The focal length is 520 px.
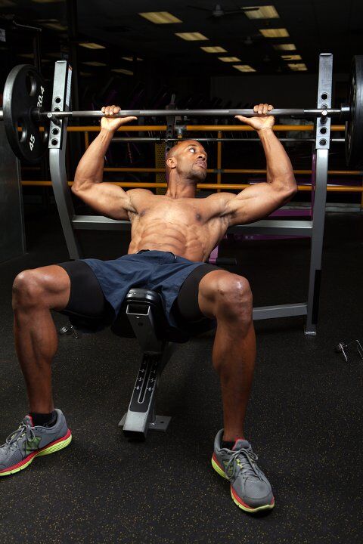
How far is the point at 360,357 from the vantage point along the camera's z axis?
2.09 meters

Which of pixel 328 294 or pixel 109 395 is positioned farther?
pixel 328 294

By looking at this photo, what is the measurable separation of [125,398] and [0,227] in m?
2.14

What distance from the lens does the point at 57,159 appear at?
7.01 feet

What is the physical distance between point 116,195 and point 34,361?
0.79 m

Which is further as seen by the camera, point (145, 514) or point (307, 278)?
point (307, 278)

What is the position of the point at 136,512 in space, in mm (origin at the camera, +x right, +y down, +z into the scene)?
(-105, 560, 1209)

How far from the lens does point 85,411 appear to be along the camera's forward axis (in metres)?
1.69

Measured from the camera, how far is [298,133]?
1534 cm

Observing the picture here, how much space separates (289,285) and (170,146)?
3.47ft

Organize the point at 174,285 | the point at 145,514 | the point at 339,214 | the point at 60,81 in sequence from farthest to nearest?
the point at 339,214 → the point at 60,81 → the point at 174,285 → the point at 145,514

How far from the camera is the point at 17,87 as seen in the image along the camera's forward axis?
6.44 feet

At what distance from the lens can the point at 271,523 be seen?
1175 mm

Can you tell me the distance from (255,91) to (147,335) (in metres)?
15.6

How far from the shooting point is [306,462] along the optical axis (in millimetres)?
1410

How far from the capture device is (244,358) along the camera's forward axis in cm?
130

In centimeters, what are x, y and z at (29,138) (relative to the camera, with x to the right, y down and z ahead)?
(-61, -54, 209)

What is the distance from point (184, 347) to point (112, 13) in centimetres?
720

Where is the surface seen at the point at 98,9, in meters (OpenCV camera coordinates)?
(-1.22, -3.87, 7.66)

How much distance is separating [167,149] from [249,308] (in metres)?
1.69

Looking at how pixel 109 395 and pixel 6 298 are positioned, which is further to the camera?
pixel 6 298

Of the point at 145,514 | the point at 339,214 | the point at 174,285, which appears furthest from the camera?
the point at 339,214

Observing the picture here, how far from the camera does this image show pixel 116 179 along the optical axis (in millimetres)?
6512
